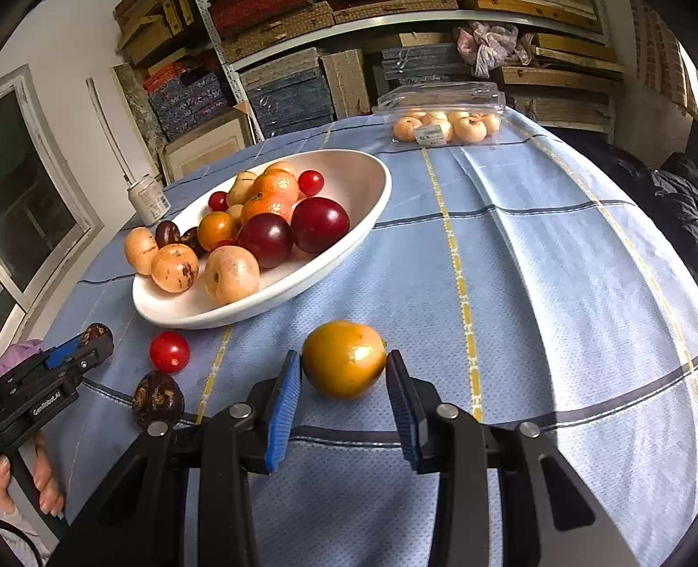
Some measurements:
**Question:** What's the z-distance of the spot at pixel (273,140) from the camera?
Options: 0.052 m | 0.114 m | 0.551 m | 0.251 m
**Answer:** 0.551 m

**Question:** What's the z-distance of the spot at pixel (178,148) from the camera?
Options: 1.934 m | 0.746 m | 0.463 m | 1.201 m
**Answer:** 1.201 m

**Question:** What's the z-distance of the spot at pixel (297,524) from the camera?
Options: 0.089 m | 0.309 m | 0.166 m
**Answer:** 0.089 m

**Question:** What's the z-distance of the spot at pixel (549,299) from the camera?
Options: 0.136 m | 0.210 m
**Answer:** 0.136 m

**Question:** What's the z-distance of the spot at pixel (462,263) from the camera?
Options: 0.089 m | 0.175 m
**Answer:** 0.175 m

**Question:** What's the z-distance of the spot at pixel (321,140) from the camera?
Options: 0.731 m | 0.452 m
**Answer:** 0.452 m

